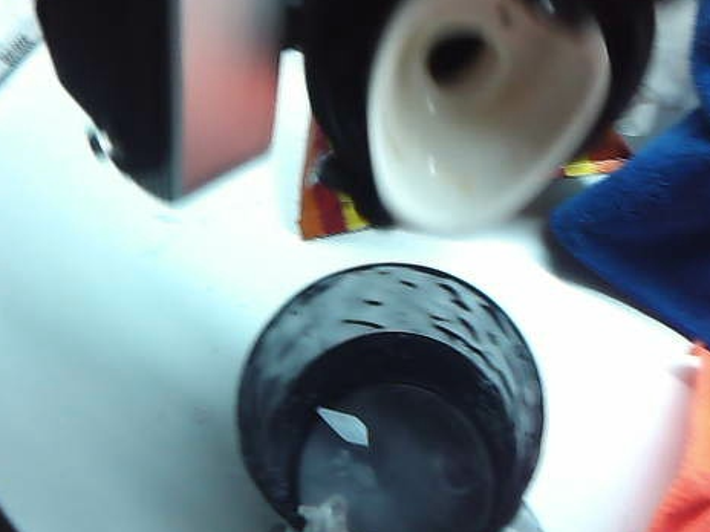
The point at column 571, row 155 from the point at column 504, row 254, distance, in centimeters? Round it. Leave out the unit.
18
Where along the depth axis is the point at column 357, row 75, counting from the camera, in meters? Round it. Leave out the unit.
0.12
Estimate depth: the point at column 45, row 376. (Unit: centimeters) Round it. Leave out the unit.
29
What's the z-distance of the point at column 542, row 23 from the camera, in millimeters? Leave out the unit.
108
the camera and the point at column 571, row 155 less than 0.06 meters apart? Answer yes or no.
no
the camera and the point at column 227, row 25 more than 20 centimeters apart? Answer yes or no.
no
